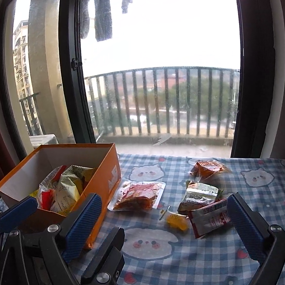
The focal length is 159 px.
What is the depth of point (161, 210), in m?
0.35
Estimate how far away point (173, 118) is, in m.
0.71
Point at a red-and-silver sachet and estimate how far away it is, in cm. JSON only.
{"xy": [212, 219], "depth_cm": 29.0}
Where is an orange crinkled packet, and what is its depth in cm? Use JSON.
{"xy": [209, 168], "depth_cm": 41.2}
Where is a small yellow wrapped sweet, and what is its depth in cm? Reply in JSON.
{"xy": [178, 219], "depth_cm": 30.1}
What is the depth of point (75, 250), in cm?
6.4
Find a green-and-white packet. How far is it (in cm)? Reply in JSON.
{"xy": [201, 195], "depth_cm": 34.2}
